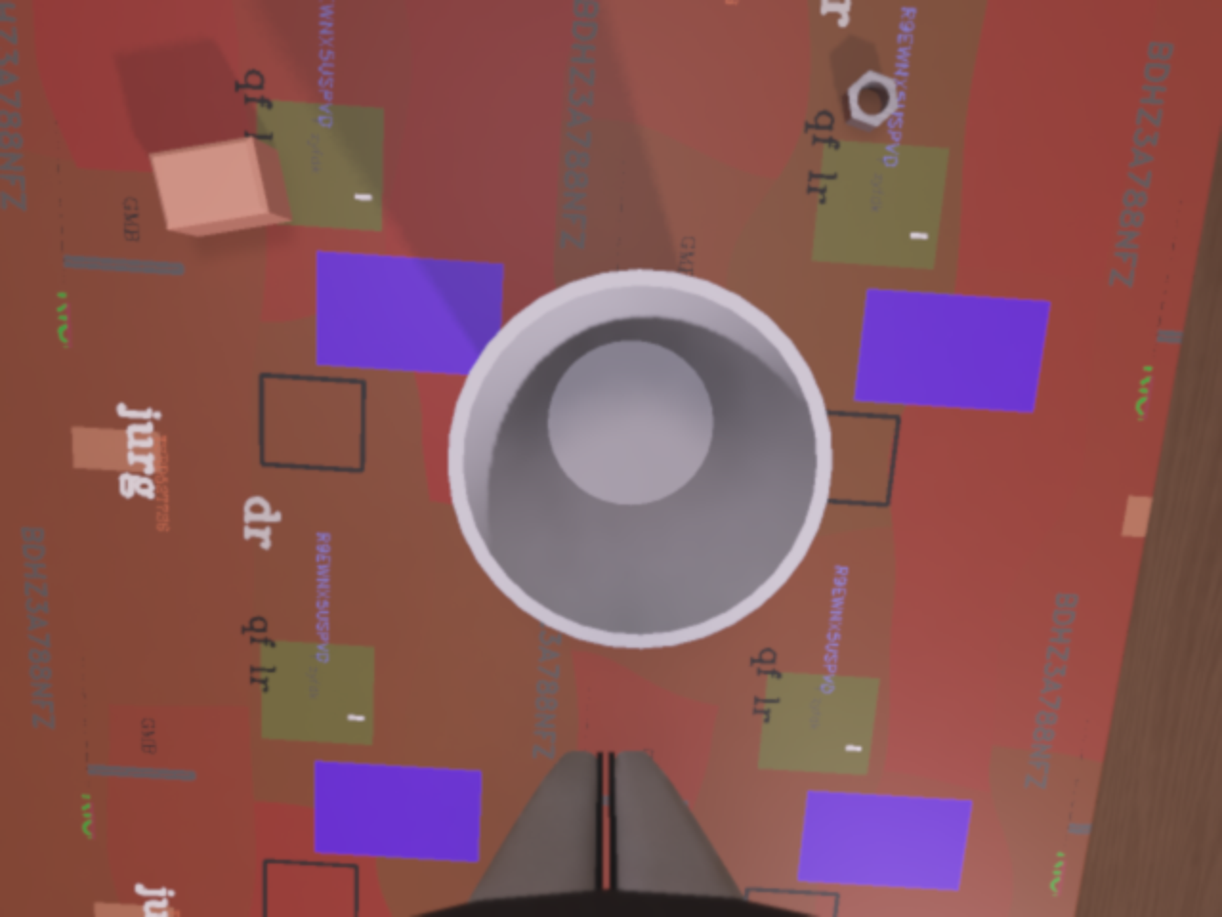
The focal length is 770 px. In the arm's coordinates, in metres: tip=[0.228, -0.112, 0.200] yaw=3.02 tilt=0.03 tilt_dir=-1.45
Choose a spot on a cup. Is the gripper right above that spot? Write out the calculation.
Cup: pixel (640, 459)
Spot straight below the gripper: (607, 558)
Gap right in the picture ≈ 0.010 m
Gap up in the picture ≈ 0.032 m
Picture right, in the arm's axes = (cos(yaw), sin(yaw)) = (cos(3.02), sin(3.02)) = (-0.993, 0.121)
Picture up, in the arm's axes = (-sin(yaw), cos(yaw)) = (-0.121, -0.993)
Move = gap right × picture right + gap up × picture up = 0.010 × (-0.993, 0.121) + 0.032 × (-0.121, -0.993) = (-0.014, -0.031) m
Goal = tip + move = (0.228, -0.112) + (-0.014, -0.031) = (0.214, -0.143) m
Length of the move = √((-0.014)² + (-0.031)²) = 0.034 m
Lined up (within 0.02 m)? 0.034 ≥ 0.02, so no
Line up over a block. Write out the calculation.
Block: pixel (220, 186)
Spot straight below the gripper: (607, 558)
Gap right in the picture ≈ -0.103 m
Gap up in the picture ≈ 0.108 m
Picture right, in the arm's axes = (cos(yaw), sin(yaw)) = (cos(3.02), sin(3.02)) = (-0.993, 0.121)
Picture up, in the arm's axes = (-sin(yaw), cos(yaw)) = (-0.121, -0.993)
Move = gap right × picture right + gap up × picture up = -0.103 × (-0.993, 0.121) + 0.108 × (-0.121, -0.993) = (0.089, -0.120) m
Goal = tip + move = (0.228, -0.112) + (0.089, -0.120) = (0.317, -0.232) m
Length of the move = √(0.089² + (-0.120)²) = 0.149 m
Lined up to begin with (within 0.02 m)? 0.149 ≥ 0.02, so no
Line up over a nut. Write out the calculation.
Nut: pixel (884, 94)
Spot straight below the gripper: (607, 558)
Gap right in the picture ≈ 0.077 m
Gap up in the picture ≈ 0.135 m
Picture right, in the arm's axes = (cos(yaw), sin(yaw)) = (cos(3.02), sin(3.02)) = (-0.993, 0.121)
Picture up, in the arm's axes = (-sin(yaw), cos(yaw)) = (-0.121, -0.993)
Move = gap right × picture right + gap up × picture up = 0.077 × (-0.993, 0.121) + 0.135 × (-0.121, -0.993) = (-0.093, -0.125) m
Goal = tip + move = (0.228, -0.112) + (-0.093, -0.125) = (0.135, -0.237) m
Length of the move = √((-0.093)² + (-0.125)²) = 0.156 m
Lined up to begin with (within 0.02 m)? 0.156 ≥ 0.02, so no
